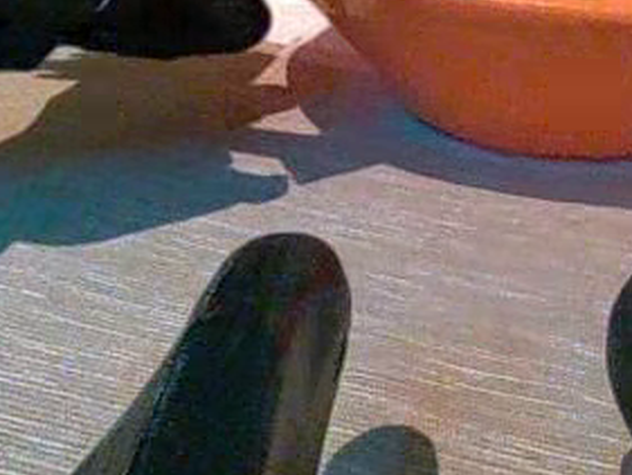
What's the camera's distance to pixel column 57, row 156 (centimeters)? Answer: 23.0 centimeters
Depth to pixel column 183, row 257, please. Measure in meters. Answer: 0.186 meters
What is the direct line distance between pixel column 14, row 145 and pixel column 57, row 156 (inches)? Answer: 0.6 inches
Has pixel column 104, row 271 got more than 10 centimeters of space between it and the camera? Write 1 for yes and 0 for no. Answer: 1
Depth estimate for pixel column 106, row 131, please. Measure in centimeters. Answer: 24.2 centimeters
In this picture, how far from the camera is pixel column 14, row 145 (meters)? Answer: 0.236 meters
